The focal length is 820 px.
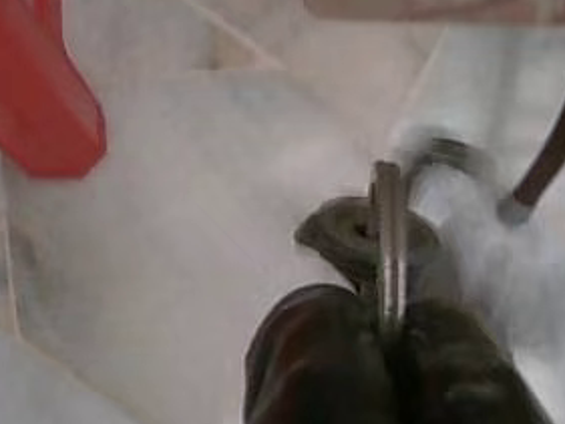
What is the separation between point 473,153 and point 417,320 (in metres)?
0.646

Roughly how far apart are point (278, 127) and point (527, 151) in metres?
0.222

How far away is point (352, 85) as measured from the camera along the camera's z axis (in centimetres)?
71.5

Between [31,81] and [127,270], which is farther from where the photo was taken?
[127,270]

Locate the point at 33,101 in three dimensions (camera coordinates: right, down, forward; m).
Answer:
(-0.169, -0.074, 0.561)

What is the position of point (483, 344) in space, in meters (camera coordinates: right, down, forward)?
(0.019, 0.013, 0.077)

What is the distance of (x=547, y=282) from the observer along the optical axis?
0.683m

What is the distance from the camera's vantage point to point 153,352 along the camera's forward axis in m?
0.652

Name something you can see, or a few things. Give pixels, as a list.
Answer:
- thin metal ring (389,234)

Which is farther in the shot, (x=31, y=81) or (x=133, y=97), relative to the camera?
(x=133, y=97)

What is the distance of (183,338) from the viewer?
2.152 feet

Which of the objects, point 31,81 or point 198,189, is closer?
point 31,81

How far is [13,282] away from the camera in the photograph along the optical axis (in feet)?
2.166

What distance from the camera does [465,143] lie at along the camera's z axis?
2.323ft

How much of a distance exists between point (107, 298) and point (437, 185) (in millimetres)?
295

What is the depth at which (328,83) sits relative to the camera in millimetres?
714

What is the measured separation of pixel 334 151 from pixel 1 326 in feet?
1.021

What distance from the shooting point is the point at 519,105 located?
0.721m
